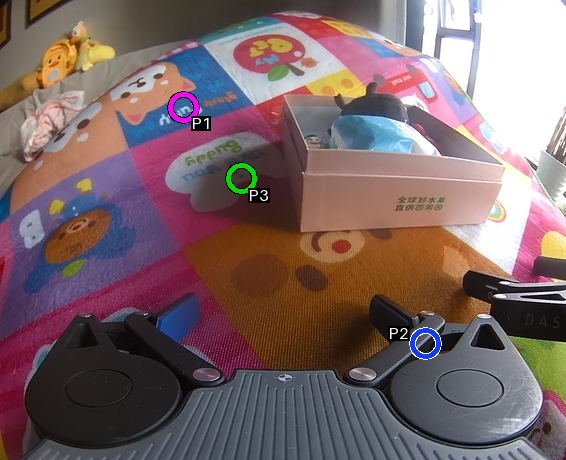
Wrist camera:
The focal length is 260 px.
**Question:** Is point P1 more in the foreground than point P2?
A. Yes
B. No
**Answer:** B. No

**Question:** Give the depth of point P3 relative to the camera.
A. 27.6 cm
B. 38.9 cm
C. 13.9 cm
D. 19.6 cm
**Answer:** A. 27.6 cm

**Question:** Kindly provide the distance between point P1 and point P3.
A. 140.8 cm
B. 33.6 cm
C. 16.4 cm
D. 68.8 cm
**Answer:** C. 16.4 cm

